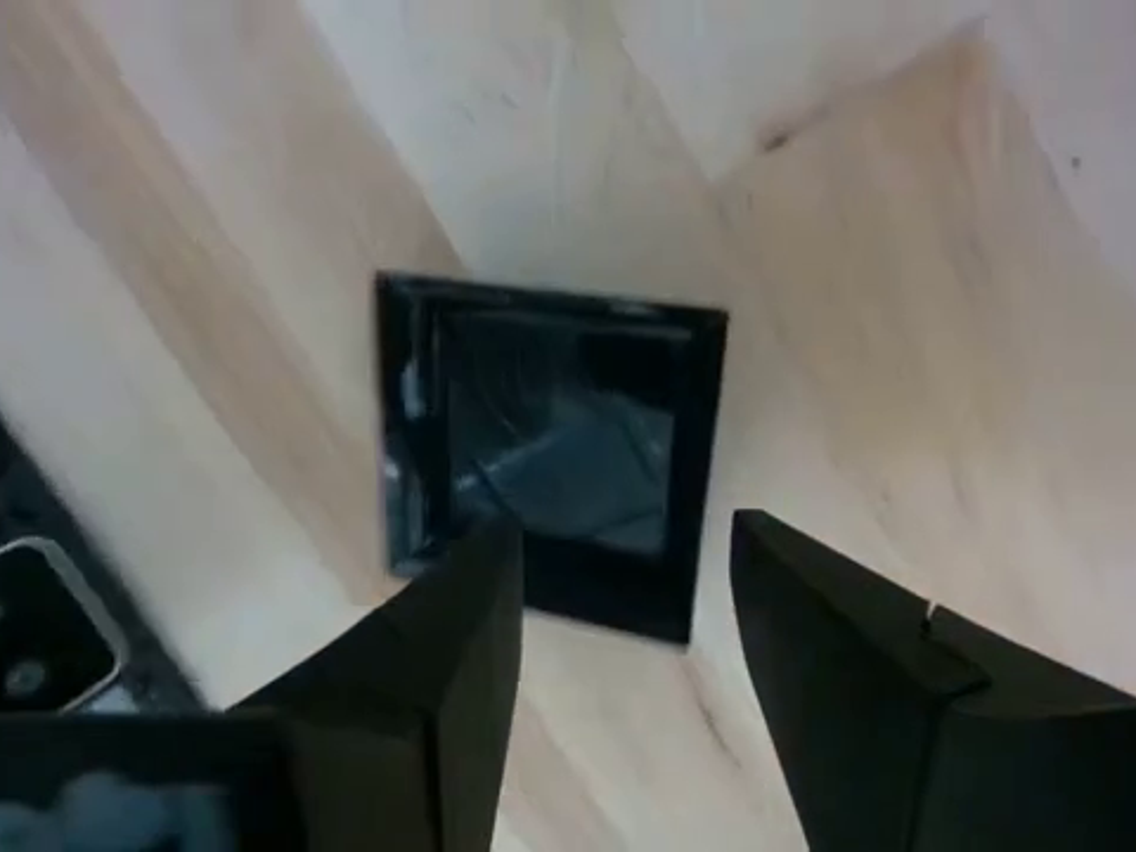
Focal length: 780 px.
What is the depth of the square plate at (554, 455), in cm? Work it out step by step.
Physical size ≈ 6.6 cm
Edges: (385, 440), (709, 478)
Size in pixels = sqrt((709 - 385)^2 + (478 - 440)^2) = 326 px
Distance = focal length * physical size / size in pixels = 780 * 6.6 / 326 = 15.8 cm
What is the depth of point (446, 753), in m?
0.062
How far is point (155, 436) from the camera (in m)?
0.186
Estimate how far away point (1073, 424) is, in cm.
11.9
